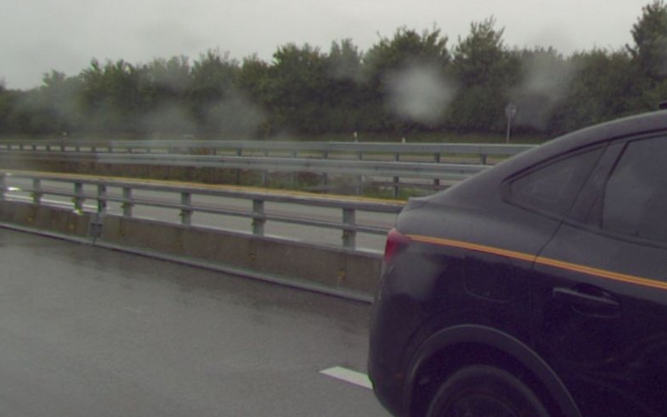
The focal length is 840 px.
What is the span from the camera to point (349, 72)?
62081 millimetres

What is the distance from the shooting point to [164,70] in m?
80.2

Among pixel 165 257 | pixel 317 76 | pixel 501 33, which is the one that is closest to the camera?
pixel 165 257

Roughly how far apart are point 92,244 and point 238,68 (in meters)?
65.7

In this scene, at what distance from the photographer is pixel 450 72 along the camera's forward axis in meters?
52.4

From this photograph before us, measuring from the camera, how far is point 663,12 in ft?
139

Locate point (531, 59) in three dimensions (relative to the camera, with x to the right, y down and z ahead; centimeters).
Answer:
(1199, -887, 4996)

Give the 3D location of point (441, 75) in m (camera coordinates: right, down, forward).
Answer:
(6.96, -8.49, 54.48)

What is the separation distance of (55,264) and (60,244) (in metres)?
0.39

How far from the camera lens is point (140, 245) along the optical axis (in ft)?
35.4

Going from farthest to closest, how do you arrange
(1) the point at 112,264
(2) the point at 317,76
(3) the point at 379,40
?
(2) the point at 317,76
(3) the point at 379,40
(1) the point at 112,264

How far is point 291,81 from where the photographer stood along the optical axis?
6470cm

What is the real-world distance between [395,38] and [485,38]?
27.6 ft

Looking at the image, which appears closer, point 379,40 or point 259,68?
point 379,40

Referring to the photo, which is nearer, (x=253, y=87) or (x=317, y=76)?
(x=317, y=76)

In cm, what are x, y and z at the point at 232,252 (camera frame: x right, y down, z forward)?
(-99, 42, 907)

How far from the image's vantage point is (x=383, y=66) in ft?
186

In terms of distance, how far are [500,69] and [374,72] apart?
11.0m

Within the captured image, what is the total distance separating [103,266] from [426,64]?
4535 centimetres

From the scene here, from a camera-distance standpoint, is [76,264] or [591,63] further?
[591,63]

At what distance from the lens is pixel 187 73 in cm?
7999

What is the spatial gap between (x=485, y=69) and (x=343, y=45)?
47.3ft

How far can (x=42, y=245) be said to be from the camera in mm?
12580
